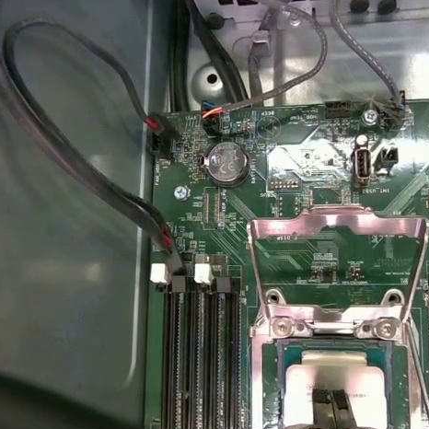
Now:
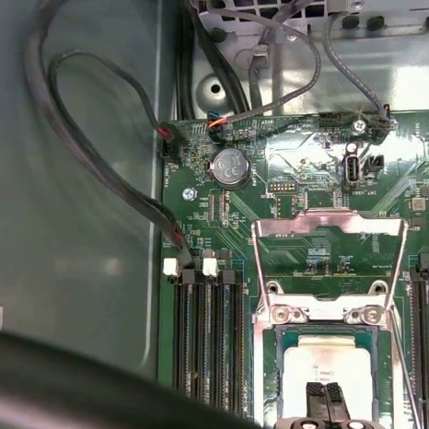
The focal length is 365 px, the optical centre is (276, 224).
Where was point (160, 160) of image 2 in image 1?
[150, 156]
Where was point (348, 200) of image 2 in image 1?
[358, 199]
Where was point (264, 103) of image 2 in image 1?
[264, 91]
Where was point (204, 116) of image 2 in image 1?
[199, 107]
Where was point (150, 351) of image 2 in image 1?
[136, 366]
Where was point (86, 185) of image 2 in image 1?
[58, 179]
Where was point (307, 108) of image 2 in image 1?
[312, 98]
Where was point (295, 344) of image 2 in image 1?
[299, 361]
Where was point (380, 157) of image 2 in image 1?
[394, 151]
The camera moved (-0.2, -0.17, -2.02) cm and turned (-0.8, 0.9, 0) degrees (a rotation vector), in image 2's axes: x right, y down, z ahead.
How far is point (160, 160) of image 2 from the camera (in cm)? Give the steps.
Match in image 1: (150, 156)
Lens distortion: small
Corrected for the turn = (150, 156) rotated by (0.8, -0.9, 0) degrees = (143, 150)
Disparity in x = 143 - 160 = -17 px
Pixels from centre = 143 - 276 = -133 px
Depth = (focal length * move right - pixels from centre * move ahead) / disparity = (365 * (-0.2) - (-133) * (-2.02)) / (-17) = (-73 - 268.66) / (-17) = -341.66 / (-17) = 20.1 cm
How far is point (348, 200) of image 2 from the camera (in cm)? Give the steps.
Match in image 1: (358, 199)
Lens distortion: small
Corrected for the turn = (358, 199) rotated by (0.8, -0.9, 0) degrees = (352, 194)
Disparity in y = 194 - 200 = -6 px, too small to triangulate
Estimated depth: about 19.5 cm
